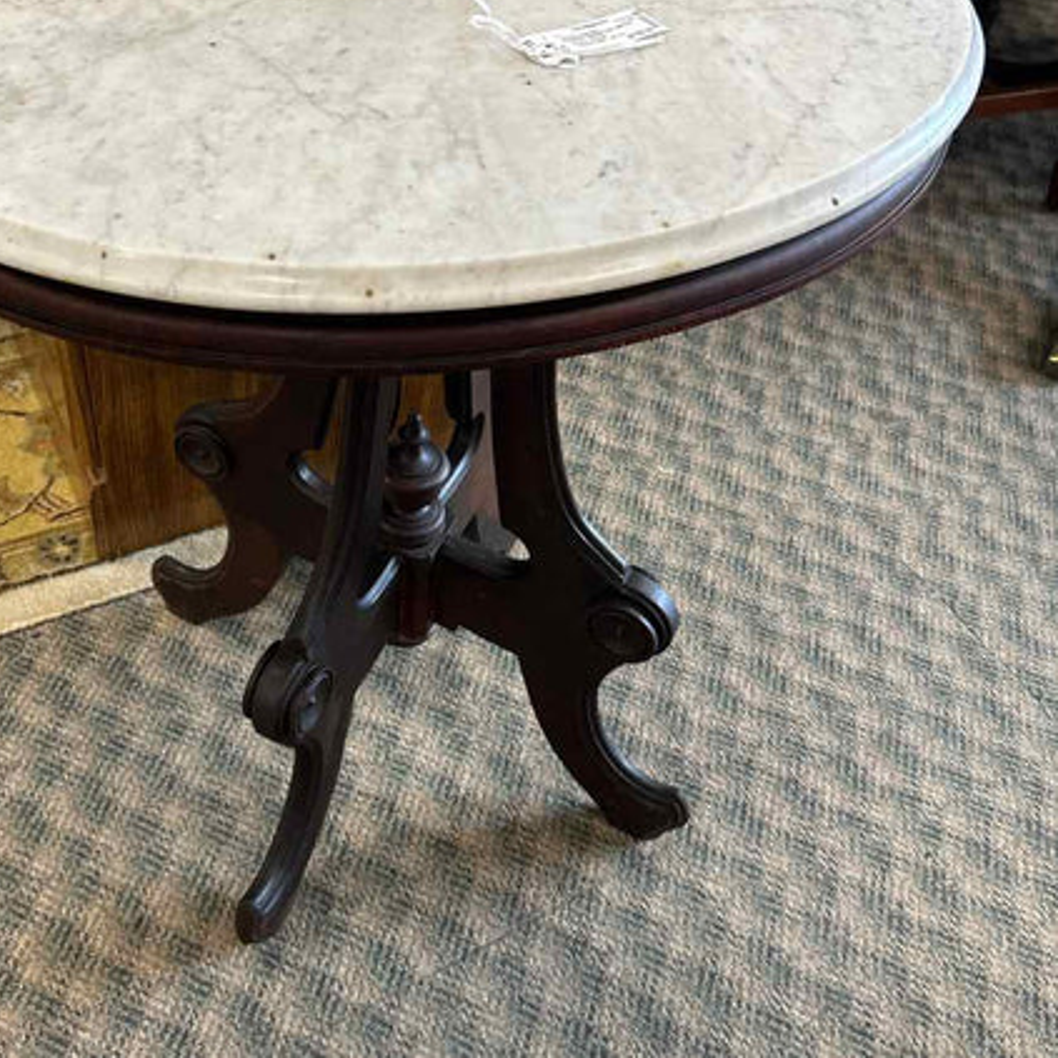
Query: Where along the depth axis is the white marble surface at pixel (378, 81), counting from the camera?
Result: Roughly 1.42 meters.
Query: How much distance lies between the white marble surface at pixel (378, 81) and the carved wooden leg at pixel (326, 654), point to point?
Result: It's about 0.48 meters.
